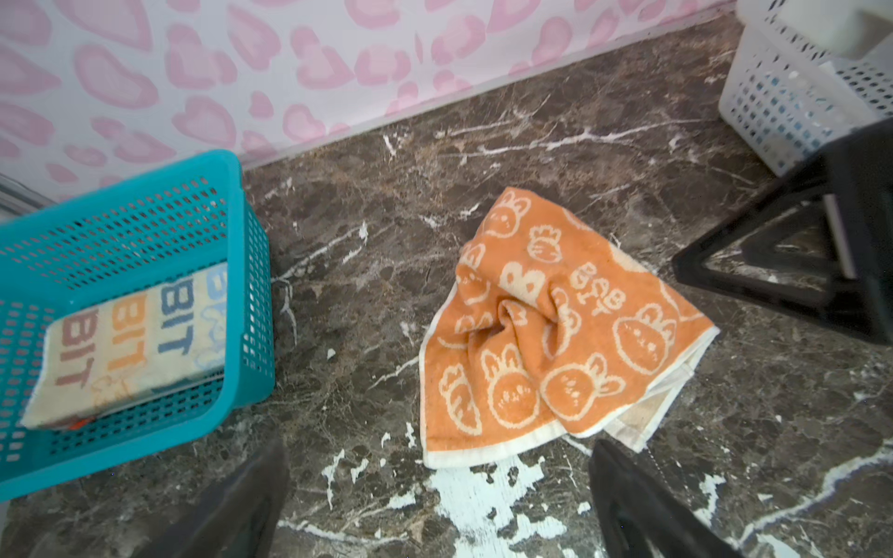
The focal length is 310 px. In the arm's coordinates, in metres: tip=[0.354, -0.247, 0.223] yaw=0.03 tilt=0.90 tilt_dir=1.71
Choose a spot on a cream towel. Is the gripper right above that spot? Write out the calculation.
Cream towel: pixel (131, 343)
Going straight down, the gripper lands at: (462, 441)
Gap right in the picture ≈ -0.372 m
Gap up in the picture ≈ 0.095 m
Picture right, in the arm's axes = (cos(yaw), sin(yaw)) = (cos(0.03), sin(0.03)) = (1.000, 0.030)
Picture up, in the arm's axes = (-sin(yaw), cos(yaw)) = (-0.030, 1.000)
Move = gap right * picture right + gap up * picture up = -0.372 * (1.000, 0.030) + 0.095 * (-0.030, 1.000) = (-0.375, 0.084) m
Target = tip + move = (0.354, -0.247) + (-0.375, 0.084) = (-0.021, -0.163) m
Distance to move = sqrt((-0.375)^2 + 0.084^2) = 0.384 m
Lined up (within 0.02 m)? 0.384 >= 0.02, so no
